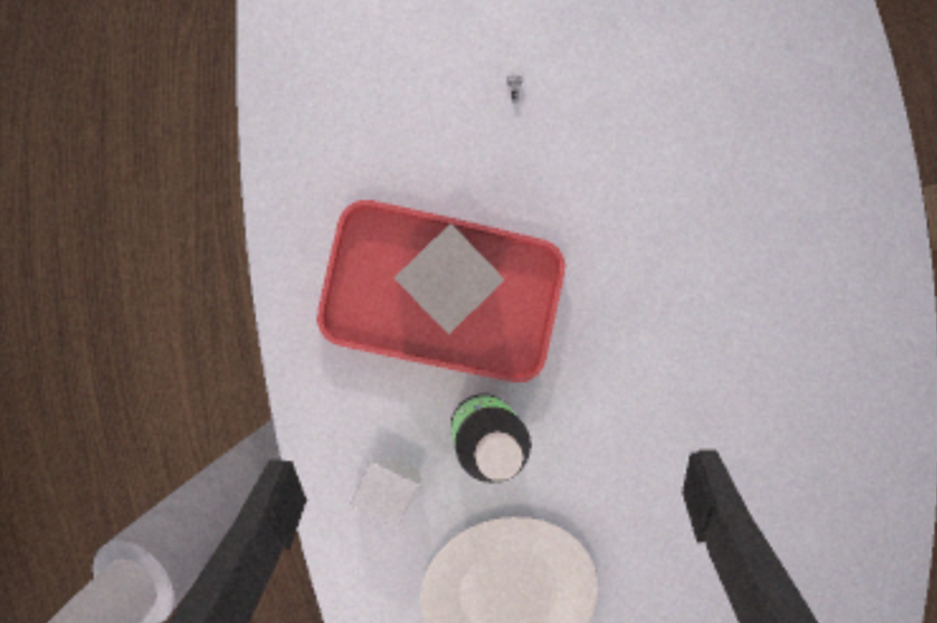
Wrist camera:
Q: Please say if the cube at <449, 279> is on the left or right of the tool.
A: left
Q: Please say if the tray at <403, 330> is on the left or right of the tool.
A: left
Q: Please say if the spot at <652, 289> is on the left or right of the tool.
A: right
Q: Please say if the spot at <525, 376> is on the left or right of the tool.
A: right
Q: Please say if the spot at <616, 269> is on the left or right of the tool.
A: right
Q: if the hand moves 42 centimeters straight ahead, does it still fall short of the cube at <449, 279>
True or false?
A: false
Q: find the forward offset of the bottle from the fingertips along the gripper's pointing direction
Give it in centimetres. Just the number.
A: 18.3
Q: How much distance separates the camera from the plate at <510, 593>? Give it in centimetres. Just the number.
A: 48.5
